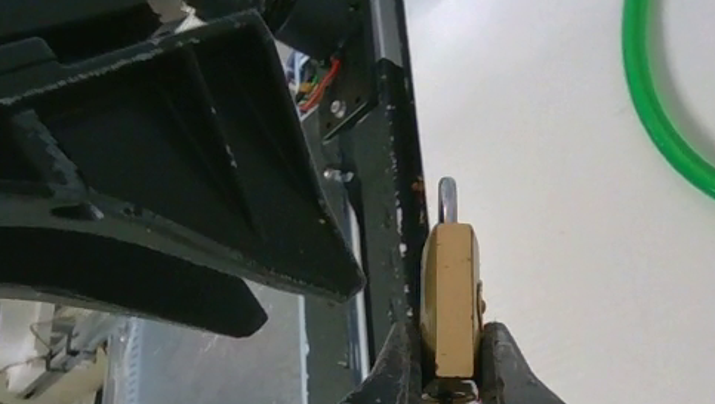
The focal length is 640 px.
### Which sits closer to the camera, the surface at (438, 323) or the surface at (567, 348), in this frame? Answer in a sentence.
It looks like the surface at (438, 323) is nearer.

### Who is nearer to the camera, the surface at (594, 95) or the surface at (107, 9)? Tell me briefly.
Closer: the surface at (107, 9)

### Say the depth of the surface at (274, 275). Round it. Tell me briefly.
Roughly 7 in.

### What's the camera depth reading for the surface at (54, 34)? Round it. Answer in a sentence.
I'd estimate 6 in.

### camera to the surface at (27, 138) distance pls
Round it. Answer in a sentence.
Its depth is about 5 in.

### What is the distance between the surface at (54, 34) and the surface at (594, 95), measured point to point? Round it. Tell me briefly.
Somewhere around 11 in.

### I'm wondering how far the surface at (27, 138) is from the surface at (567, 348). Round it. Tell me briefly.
Approximately 11 in.

